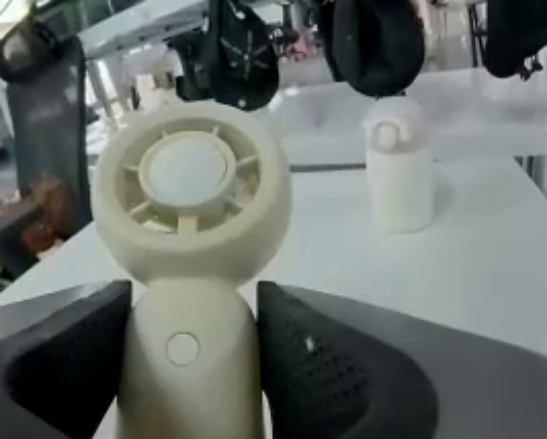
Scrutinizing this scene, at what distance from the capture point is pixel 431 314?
25.4cm

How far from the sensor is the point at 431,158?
0.996 ft

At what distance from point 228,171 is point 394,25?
477mm

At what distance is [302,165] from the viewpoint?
650 millimetres

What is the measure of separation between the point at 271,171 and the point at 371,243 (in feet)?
0.85

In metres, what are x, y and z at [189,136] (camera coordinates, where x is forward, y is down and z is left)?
(0.106, -0.029, 0.030)

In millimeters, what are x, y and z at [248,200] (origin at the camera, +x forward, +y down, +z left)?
(105, -6, 8)

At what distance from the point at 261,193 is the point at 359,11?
46.4 centimetres

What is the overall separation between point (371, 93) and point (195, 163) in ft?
1.62

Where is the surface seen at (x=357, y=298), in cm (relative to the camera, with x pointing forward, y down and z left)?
(28.5, 7.0, -7.4)

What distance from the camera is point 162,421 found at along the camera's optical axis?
0.258ft

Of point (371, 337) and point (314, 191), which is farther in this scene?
point (314, 191)

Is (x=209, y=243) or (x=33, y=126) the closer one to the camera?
(x=209, y=243)

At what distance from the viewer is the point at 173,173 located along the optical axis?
0.10 meters

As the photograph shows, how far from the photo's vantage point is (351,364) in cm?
6.9

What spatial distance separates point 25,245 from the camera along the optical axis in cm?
47.3

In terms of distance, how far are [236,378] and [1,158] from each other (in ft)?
14.36

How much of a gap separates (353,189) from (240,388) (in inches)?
14.78

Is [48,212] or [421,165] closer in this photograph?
[421,165]

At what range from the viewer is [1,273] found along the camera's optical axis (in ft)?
2.03

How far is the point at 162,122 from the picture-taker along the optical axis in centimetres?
10.5

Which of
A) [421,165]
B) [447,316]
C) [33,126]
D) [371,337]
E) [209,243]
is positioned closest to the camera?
[371,337]

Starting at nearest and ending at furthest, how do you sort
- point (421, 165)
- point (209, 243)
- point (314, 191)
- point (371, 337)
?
1. point (371, 337)
2. point (209, 243)
3. point (421, 165)
4. point (314, 191)
